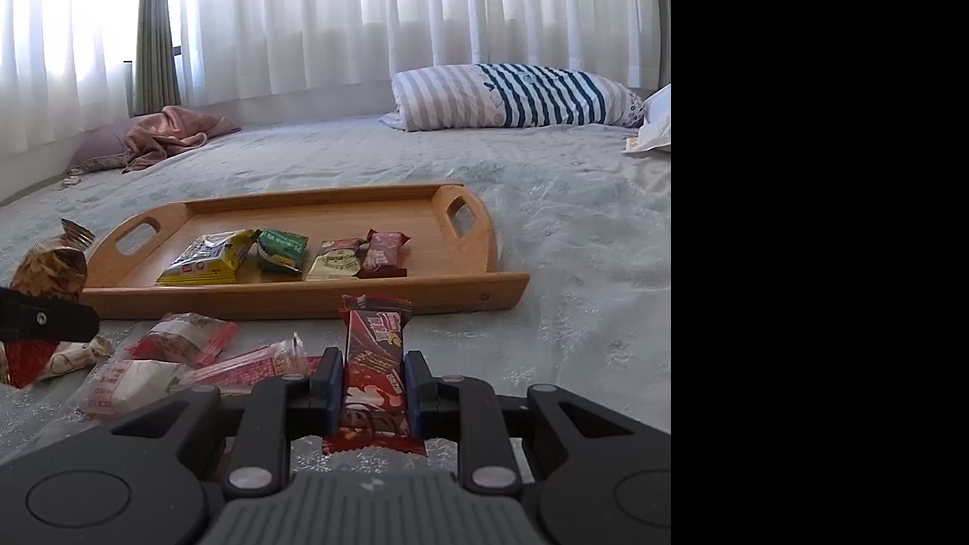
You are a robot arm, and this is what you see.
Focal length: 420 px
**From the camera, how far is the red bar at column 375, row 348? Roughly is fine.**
The red bar at column 375, row 348 sits about 14 cm away.

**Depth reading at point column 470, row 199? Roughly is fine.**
Point column 470, row 199 sits about 36 cm away.

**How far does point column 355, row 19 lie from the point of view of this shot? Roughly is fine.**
About 148 cm from the camera.

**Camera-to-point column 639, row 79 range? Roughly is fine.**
The depth is 129 cm.

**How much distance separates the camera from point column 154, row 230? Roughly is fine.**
About 45 cm.

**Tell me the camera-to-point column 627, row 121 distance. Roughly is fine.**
Maybe 107 cm.

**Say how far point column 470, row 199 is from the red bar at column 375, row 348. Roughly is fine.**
About 26 cm, straight-line.

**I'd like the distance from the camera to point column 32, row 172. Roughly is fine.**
Roughly 108 cm from the viewpoint.

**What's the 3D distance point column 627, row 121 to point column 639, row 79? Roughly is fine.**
They're about 51 cm apart.

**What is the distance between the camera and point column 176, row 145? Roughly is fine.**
About 117 cm.

